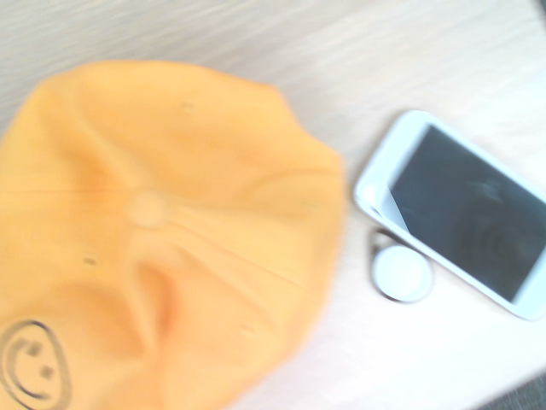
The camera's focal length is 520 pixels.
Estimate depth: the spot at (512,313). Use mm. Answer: Along the camera's viewing axis, the spot at (512,313) is 319 mm out.
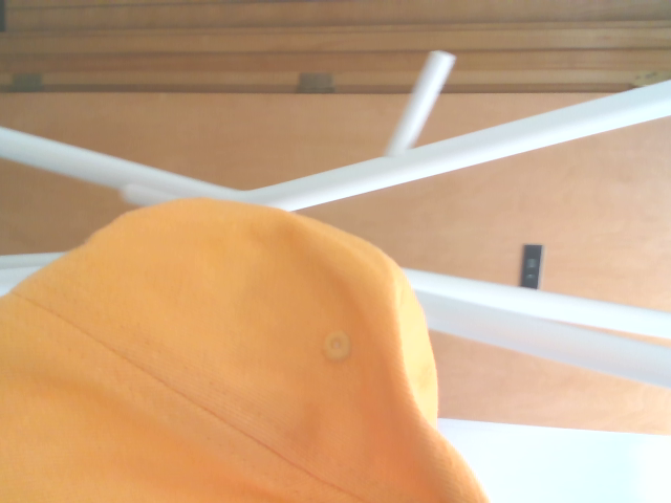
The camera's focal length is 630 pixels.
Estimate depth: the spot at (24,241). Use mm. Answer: Along the camera's viewing axis, the spot at (24,241) is 1885 mm out.
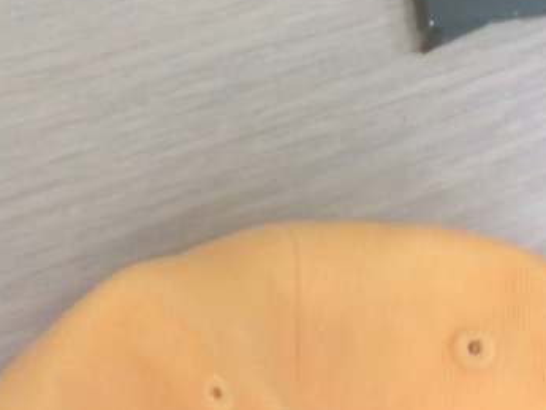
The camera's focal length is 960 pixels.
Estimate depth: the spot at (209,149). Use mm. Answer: Along the camera's viewing axis, the spot at (209,149) is 228 mm out.
